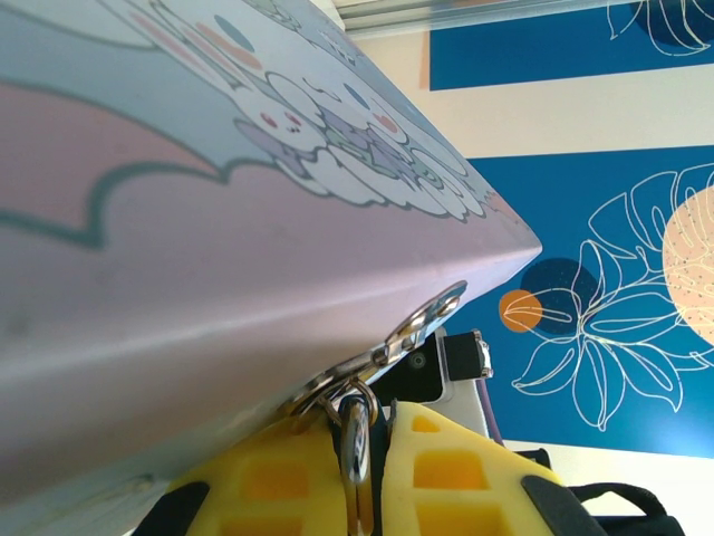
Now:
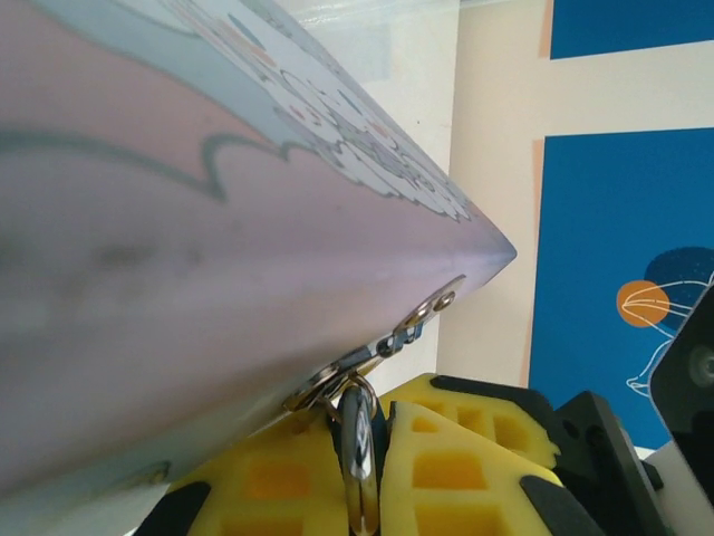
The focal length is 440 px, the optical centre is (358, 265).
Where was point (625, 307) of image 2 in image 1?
[506, 315]
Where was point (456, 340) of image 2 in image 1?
hidden
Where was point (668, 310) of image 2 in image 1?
[542, 316]
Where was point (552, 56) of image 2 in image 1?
[432, 88]
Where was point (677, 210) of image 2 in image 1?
[543, 226]
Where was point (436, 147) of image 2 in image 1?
hidden
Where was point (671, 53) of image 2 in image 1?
[528, 88]
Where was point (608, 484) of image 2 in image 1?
hidden
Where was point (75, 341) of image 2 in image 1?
out of view
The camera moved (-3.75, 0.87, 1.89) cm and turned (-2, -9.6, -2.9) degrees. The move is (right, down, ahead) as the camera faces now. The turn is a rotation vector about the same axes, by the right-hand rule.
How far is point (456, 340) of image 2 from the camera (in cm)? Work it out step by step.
In image 1: hidden, so can't triangulate
Estimated depth ≈ 66.2 cm
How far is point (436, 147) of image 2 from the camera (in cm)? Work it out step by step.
In image 1: hidden, so can't triangulate
Estimated depth ≈ 57.5 cm
